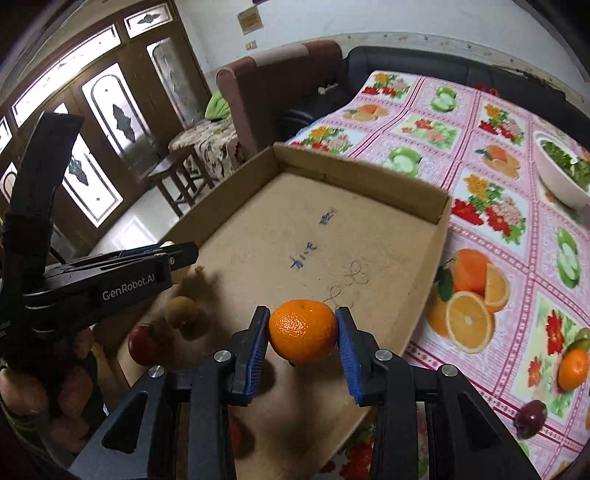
**Someone faces the lens and wants the leaf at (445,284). Starting from the orange at (302,327), which way should they reach, their right or left?
A: left
B: right**
A

**If the leaf drifted to the right in the image and the orange at (302,327) didn't move, would the two get closer horizontally?
A: yes
B: no**
B

**For a time-of-flight sensor at the lens, would the leaf or the orange at (302,327) return its echo later? Pick the leaf or the orange at (302,327).
A: the leaf
B: the orange**
A

**In a re-render with exponential distance fog, which would show stronger contrast, the leaf or the orange at (302,327)?
A: the orange
B: the leaf**
A

